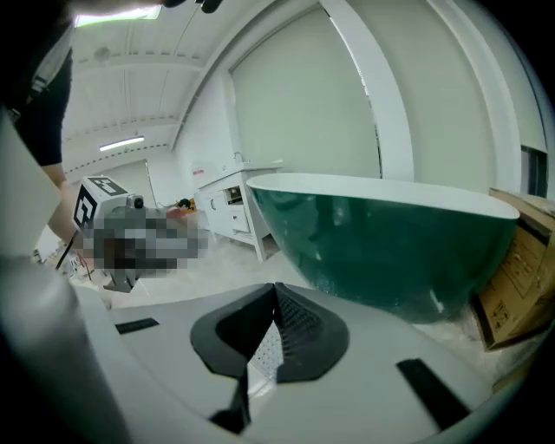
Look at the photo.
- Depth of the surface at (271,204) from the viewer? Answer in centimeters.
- The surface at (271,204) sits about 45.5 centimeters away.
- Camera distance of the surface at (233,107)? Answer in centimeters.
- Close to 146.0 centimeters.
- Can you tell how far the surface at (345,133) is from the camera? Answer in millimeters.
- It's about 868 millimeters away.
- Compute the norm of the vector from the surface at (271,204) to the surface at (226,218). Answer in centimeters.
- Roughly 90.9 centimeters in a straight line.
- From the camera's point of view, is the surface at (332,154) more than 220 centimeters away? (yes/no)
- No
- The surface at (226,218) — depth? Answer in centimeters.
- It's roughly 122.7 centimeters from the lens.
